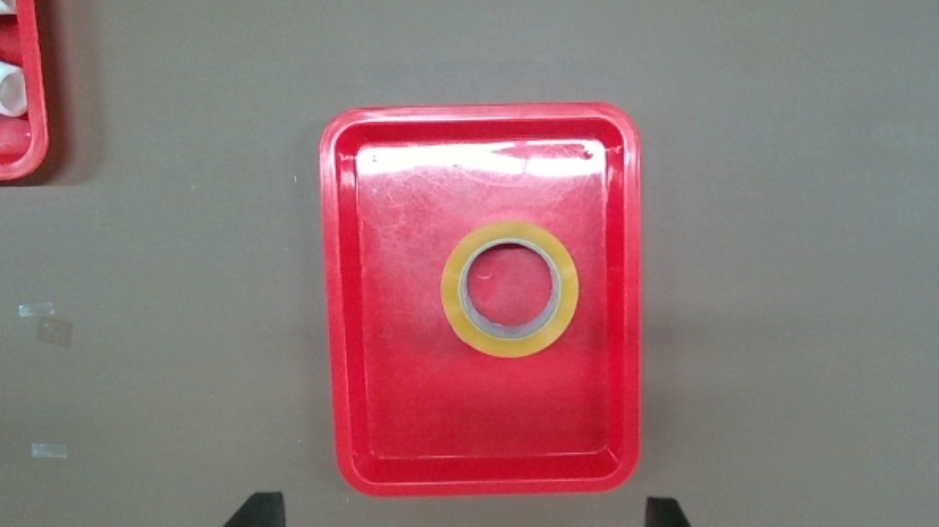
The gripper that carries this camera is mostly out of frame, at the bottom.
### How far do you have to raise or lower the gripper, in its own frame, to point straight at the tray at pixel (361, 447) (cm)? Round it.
down 12 cm

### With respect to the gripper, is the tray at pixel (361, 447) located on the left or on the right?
left

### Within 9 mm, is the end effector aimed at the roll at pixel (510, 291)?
no

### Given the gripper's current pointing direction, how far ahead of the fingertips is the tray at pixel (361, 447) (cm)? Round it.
~37 cm

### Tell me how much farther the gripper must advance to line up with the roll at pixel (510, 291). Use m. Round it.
~0.39 m

